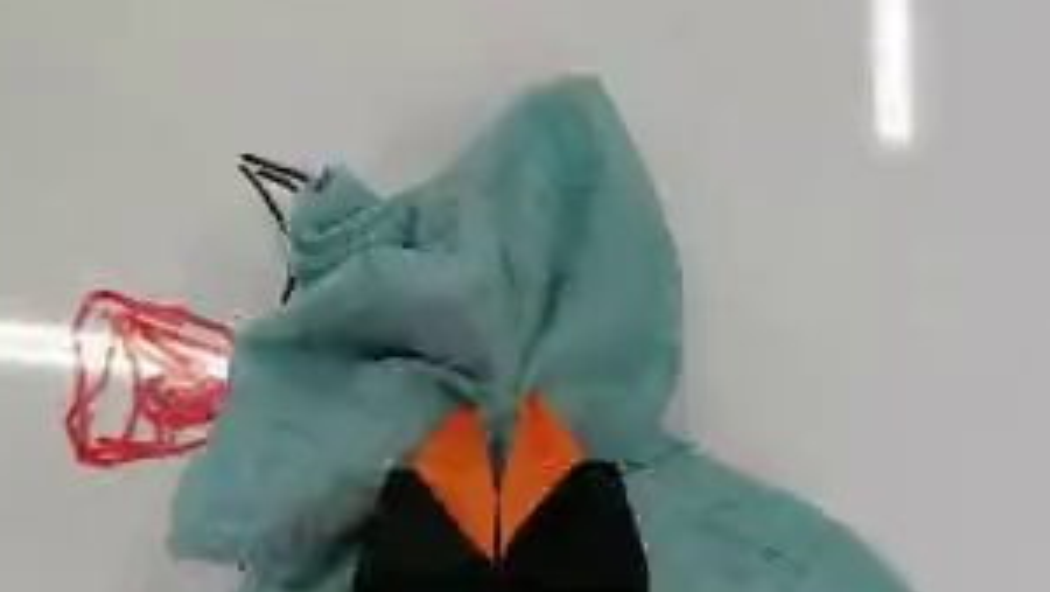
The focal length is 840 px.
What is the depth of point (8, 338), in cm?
22.6
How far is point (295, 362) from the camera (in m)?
0.199
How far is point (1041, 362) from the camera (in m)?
0.238
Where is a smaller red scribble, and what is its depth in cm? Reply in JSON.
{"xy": [152, 359], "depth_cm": 22.7}
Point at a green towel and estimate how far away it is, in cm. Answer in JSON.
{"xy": [509, 278], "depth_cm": 20.6}
